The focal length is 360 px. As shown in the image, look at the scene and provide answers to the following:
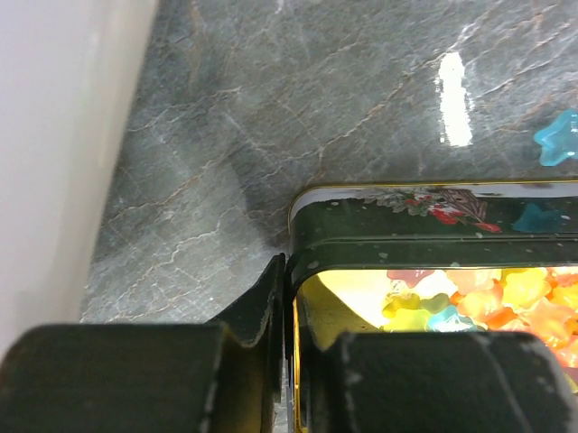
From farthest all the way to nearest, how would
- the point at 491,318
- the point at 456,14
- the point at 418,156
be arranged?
the point at 491,318, the point at 418,156, the point at 456,14

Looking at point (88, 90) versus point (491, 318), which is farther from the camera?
point (491, 318)

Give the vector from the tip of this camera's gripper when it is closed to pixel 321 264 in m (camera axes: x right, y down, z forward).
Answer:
(0.009, -0.005, -0.049)

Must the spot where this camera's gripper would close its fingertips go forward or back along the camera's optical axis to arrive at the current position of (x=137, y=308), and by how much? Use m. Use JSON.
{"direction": "forward", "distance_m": 0.028}

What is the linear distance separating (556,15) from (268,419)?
0.518 feet

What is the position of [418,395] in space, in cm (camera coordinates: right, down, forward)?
(1.1, 1.5, 3.0)

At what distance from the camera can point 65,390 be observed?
3.0cm

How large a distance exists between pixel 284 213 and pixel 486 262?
0.265 ft

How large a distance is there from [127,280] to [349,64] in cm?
13.8

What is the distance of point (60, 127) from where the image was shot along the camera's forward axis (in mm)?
133

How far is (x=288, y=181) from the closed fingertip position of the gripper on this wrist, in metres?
0.034

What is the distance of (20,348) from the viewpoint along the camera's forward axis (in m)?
0.033

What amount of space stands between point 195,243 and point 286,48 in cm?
9.0

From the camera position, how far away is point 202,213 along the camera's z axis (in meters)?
0.152

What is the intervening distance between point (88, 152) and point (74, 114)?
0.015 m

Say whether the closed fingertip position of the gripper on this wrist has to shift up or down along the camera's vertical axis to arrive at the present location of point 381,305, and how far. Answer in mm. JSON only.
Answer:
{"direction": "down", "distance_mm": 21}

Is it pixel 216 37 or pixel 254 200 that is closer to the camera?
pixel 216 37

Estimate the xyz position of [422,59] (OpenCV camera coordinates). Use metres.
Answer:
(0.045, -0.056, 0.124)

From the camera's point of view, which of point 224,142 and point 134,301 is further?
point 134,301

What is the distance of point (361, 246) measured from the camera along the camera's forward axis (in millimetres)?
102

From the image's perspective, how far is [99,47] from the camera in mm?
122

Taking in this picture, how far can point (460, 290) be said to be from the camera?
15.6 centimetres

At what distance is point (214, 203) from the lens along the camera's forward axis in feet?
0.493

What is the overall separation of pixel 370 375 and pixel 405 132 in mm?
116

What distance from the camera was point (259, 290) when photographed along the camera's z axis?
0.103m

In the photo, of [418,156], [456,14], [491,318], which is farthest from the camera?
[491,318]

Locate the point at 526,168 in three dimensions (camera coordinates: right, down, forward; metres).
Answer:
(0.094, -0.020, 0.142)
